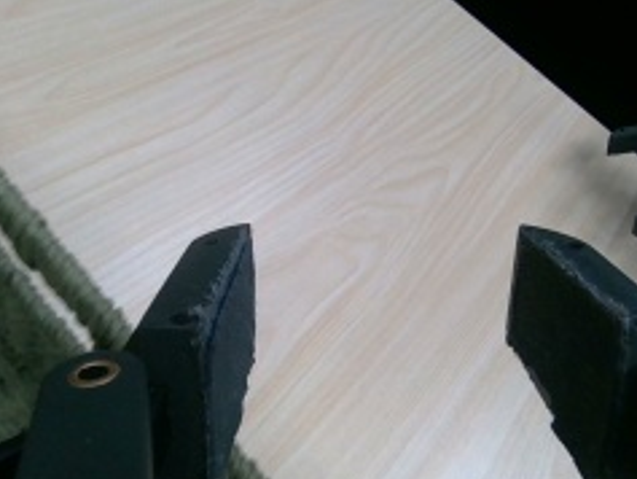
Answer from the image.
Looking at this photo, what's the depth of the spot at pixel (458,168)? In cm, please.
43.3 cm
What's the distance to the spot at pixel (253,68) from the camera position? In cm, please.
40.9 cm
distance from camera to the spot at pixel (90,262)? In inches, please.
11.2 in
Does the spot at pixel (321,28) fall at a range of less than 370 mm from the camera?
No
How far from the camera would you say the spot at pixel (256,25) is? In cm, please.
43.7 cm
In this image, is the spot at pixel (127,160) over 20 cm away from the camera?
Yes
